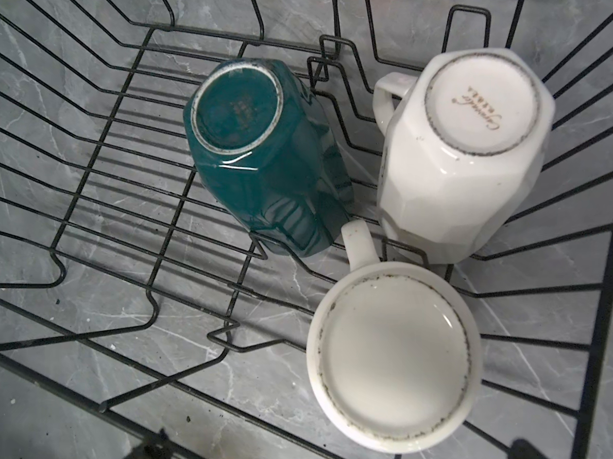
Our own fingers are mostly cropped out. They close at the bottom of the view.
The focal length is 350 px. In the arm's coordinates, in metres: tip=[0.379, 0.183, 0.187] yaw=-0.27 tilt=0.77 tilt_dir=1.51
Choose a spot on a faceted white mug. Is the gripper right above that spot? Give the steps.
Faceted white mug: at (477, 111)
Where the gripper would land: (357, 420)
Error right in the picture ~ 0.058 m
Error up in the picture ~ 0.118 m
Picture right, in the arm's axes = (cos(yaw), sin(yaw)) = (cos(-0.27), sin(-0.27)) = (0.964, -0.267)
Picture up, in the arm's axes = (-sin(yaw), cos(yaw)) = (0.267, 0.964)
Move = error right * picture right + error up * picture up = 0.058 * (0.964, -0.267) + 0.118 * (0.267, 0.964) = (0.087, 0.098) m
New position = tip + move = (0.379, 0.183) + (0.087, 0.098) = (0.466, 0.281) m
Distance to move = sqrt(0.087**2 + 0.098**2) = 0.131 m
Lined up (within 0.02 m)? 0.131 >= 0.02, so no
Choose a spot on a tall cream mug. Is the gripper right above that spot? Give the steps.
Tall cream mug: at (392, 357)
Where the gripper would land: (357, 420)
Error right in the picture ~ 0.018 m
Error up in the picture ~ 0.026 m
Picture right, in the arm's axes = (cos(yaw), sin(yaw)) = (cos(-0.27), sin(-0.27)) = (0.964, -0.267)
Picture up, in the arm's axes = (-sin(yaw), cos(yaw)) = (0.267, 0.964)
Move = error right * picture right + error up * picture up = 0.018 * (0.964, -0.267) + 0.026 * (0.267, 0.964) = (0.024, 0.020) m
New position = tip + move = (0.379, 0.183) + (0.024, 0.020) = (0.403, 0.203) m
Distance to move = sqrt(0.024**2 + 0.020**2) = 0.031 m
Lined up (within 0.02 m)? 0.031 >= 0.02, so no
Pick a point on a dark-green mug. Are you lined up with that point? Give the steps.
Dark-green mug: at (242, 122)
Where the gripper would land: (357, 420)
Error right in the picture ~ -0.045 m
Error up in the picture ~ 0.126 m
Picture right, in the arm's axes = (cos(yaw), sin(yaw)) = (cos(-0.27), sin(-0.27)) = (0.964, -0.267)
Picture up, in the arm's axes = (-sin(yaw), cos(yaw)) = (0.267, 0.964)
Move = error right * picture right + error up * picture up = -0.045 * (0.964, -0.267) + 0.126 * (0.267, 0.964) = (-0.010, 0.133) m
New position = tip + move = (0.379, 0.183) + (-0.010, 0.133) = (0.369, 0.316) m
Distance to move = sqrt((-0.010)**2 + 0.133**2) = 0.133 m
Lined up (within 0.02 m)? 0.133 >= 0.02, so no
